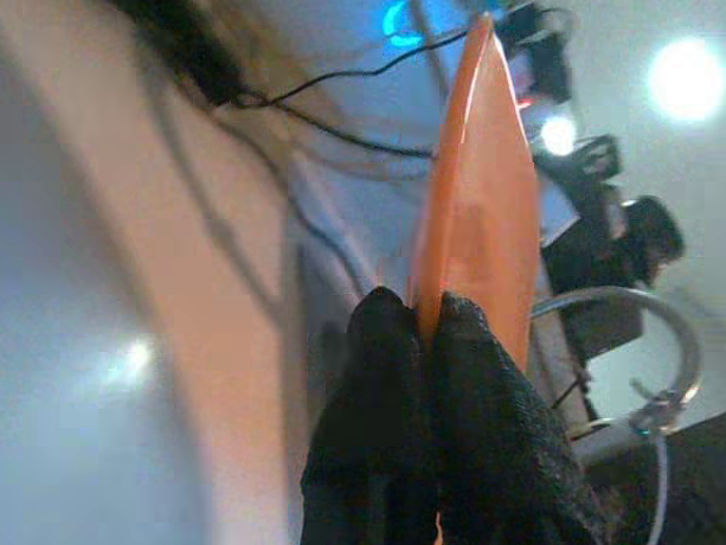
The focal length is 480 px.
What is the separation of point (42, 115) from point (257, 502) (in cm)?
19.3

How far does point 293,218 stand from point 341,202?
0.07 meters

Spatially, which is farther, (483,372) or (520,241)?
(520,241)

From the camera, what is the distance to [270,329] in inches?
12.94

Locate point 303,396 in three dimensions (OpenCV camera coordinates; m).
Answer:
(-0.041, 0.086, 0.331)

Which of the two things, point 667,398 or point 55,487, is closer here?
point 55,487

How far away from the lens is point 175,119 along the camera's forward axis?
0.33 meters

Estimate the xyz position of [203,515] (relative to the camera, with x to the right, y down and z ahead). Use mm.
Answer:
(-62, 94, 183)

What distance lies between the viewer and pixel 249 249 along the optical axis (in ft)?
1.16

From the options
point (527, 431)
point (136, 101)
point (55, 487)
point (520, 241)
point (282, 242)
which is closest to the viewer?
point (527, 431)

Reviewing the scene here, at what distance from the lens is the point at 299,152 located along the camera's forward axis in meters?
0.50

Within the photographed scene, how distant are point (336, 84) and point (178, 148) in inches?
7.55

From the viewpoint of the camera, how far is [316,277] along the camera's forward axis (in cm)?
49.4

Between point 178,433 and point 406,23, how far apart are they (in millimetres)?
387

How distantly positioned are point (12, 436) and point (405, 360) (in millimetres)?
120

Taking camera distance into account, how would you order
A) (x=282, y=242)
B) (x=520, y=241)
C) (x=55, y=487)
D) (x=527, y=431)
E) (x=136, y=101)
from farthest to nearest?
(x=282, y=242), (x=136, y=101), (x=520, y=241), (x=55, y=487), (x=527, y=431)

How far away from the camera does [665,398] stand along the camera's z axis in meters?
0.47

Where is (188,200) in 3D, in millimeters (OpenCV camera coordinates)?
(-108, -44, 296)

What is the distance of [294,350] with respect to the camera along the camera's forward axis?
1.156 ft

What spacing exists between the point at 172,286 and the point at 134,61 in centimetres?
16.9

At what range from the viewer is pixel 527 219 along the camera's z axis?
8.36 inches

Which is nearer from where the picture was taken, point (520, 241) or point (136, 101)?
point (520, 241)

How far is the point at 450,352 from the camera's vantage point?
7.4 cm
